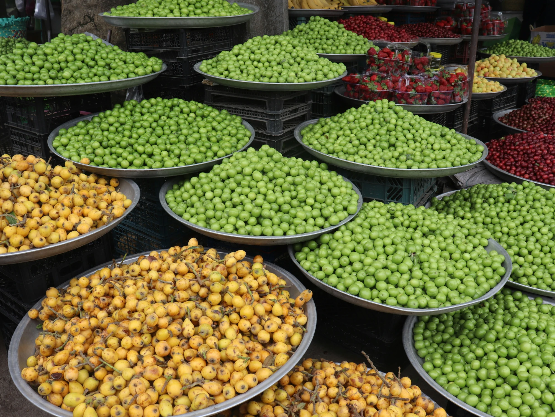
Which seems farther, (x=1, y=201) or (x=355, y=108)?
(x=355, y=108)

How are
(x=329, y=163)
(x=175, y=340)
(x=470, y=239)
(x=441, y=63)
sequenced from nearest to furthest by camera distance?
(x=175, y=340), (x=470, y=239), (x=329, y=163), (x=441, y=63)

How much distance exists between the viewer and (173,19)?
12.5ft

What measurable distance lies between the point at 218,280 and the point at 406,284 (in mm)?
1103

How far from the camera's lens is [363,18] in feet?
21.4

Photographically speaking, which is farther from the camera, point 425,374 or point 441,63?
point 441,63

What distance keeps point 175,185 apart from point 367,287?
162cm

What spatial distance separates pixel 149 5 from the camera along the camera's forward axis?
4.06m

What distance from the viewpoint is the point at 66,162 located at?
2.96 meters

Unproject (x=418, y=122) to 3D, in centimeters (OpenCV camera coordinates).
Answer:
(123, -75, 385)

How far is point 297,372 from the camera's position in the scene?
232 cm

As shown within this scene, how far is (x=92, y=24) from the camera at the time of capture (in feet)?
18.8

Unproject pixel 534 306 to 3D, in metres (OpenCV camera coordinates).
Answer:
(1.69, 0.65, 2.92)

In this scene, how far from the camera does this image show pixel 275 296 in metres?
2.43

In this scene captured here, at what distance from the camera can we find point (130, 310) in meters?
2.17

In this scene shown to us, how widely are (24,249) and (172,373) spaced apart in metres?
1.14

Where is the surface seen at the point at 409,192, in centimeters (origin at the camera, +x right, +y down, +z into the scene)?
(105, -13, 350)

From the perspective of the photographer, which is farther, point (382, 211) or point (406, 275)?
point (382, 211)

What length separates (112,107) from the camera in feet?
13.0

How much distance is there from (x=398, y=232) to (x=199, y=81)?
2614 mm

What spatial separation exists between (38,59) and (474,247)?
343cm

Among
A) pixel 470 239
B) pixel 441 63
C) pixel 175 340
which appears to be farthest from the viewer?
pixel 441 63

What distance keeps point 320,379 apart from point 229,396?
57 centimetres
